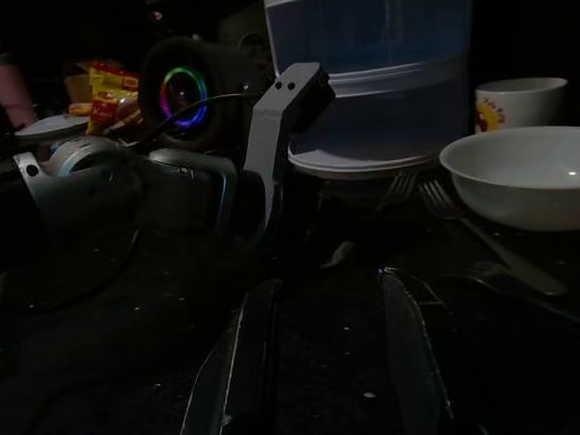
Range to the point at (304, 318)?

26.7 centimetres

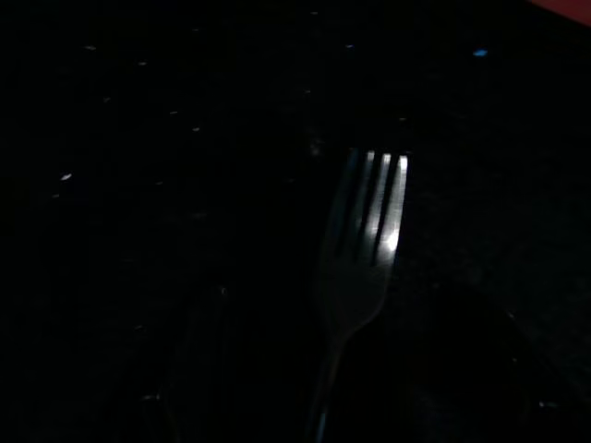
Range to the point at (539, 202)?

11.8 centimetres

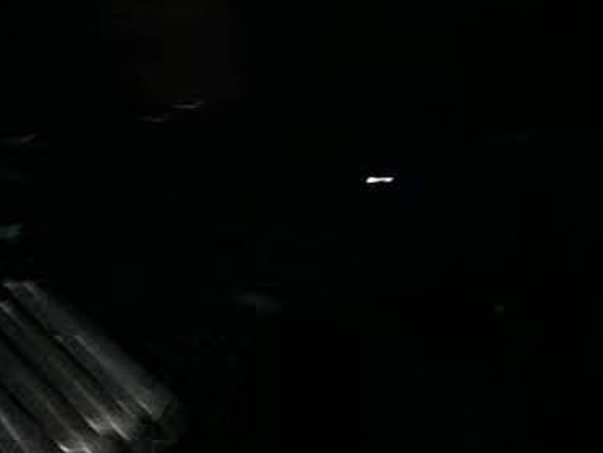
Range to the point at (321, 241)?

12.9 centimetres

